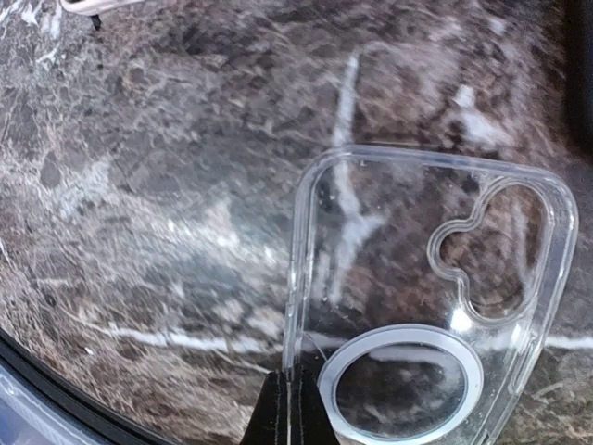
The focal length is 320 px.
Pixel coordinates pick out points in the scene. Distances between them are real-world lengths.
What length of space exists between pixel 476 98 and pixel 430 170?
24 millimetres

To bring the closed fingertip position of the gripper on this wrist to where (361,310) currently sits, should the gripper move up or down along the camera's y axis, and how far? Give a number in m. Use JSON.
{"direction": "up", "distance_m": 0.026}

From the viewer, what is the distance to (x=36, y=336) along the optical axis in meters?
0.143

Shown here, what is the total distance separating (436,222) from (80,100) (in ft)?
0.420

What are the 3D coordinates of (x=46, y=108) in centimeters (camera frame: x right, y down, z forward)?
(-10.2, -4.9, 10.1)

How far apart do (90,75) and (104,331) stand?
107 mm

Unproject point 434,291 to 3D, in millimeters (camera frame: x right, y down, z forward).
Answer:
(42, 20, 83)

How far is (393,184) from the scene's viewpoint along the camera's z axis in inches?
3.13

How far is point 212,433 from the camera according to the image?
122mm

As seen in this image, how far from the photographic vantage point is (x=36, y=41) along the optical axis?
0.312 ft

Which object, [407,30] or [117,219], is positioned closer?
[407,30]

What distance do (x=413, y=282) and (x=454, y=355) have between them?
0.102ft

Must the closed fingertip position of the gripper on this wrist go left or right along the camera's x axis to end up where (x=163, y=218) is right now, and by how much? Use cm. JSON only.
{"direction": "left", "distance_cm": 4.1}

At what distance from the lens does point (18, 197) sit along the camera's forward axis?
0.386 feet

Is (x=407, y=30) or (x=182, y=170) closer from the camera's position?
(x=407, y=30)

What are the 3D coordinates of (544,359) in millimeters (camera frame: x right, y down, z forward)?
(90, 48, 79)

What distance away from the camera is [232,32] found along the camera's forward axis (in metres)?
0.079

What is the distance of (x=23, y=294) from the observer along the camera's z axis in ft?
0.446

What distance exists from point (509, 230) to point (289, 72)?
0.075 meters

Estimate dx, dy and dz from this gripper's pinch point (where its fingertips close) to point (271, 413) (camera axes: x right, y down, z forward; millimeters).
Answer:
(-4, -5, -25)

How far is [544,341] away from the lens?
7.8 centimetres

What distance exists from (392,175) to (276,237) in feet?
0.120

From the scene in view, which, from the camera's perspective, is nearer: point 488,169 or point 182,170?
point 488,169

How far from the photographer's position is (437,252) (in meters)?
0.081

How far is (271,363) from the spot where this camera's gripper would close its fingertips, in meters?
0.011
